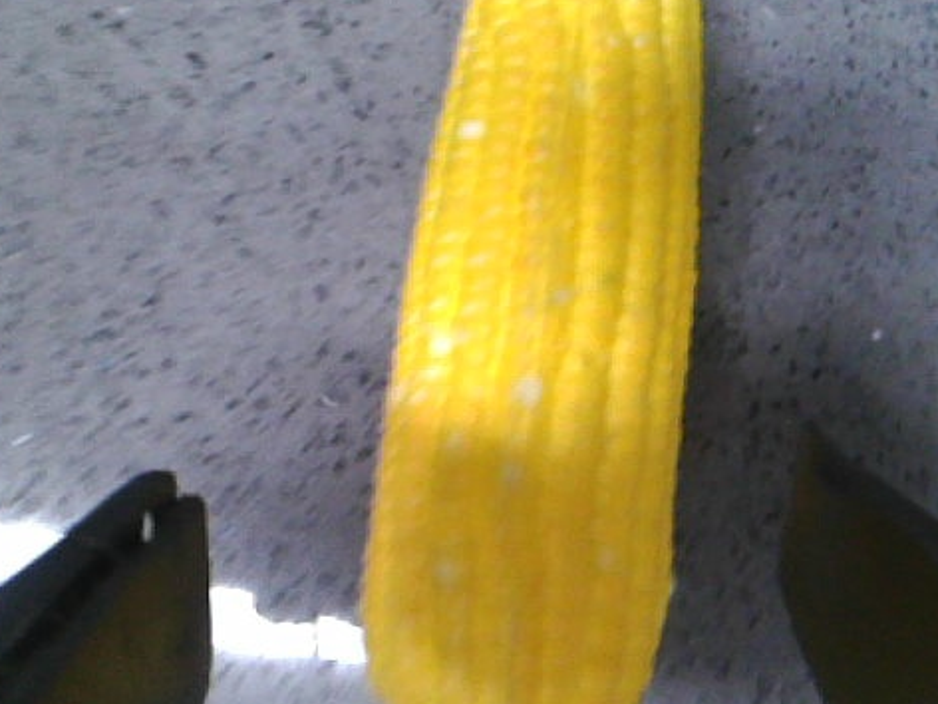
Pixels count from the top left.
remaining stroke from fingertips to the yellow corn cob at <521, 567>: 0.025m
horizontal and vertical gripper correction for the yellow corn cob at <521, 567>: 0.004m right / 0.023m down
